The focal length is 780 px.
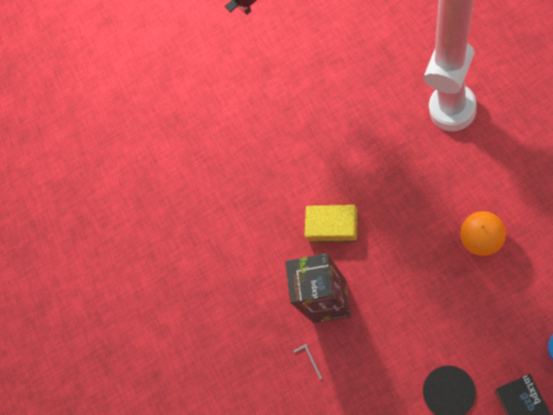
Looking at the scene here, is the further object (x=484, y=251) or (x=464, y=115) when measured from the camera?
(x=464, y=115)

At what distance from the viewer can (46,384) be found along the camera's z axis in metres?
1.472

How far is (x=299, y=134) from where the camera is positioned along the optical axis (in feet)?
4.941

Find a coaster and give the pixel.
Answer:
[449,391]

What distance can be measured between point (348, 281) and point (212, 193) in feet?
1.053

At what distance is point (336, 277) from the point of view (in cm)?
127.5

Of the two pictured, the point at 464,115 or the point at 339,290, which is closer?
the point at 339,290

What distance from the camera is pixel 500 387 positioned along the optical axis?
120.4 cm

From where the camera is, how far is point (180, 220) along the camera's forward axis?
4.959ft

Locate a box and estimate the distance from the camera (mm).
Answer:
(318, 288), 1213 mm

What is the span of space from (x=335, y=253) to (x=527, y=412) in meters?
0.427

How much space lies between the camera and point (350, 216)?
4.558ft

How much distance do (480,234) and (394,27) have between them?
47.7cm

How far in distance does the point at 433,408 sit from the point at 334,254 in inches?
12.47

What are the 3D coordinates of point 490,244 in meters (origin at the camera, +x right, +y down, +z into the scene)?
(0.356, 0.062, 1.289)

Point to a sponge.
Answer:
(331, 223)

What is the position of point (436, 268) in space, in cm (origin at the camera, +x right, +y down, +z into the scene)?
(28.0, 10.6, 135.8)

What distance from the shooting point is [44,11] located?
176.1 centimetres

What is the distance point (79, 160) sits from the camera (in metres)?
1.612
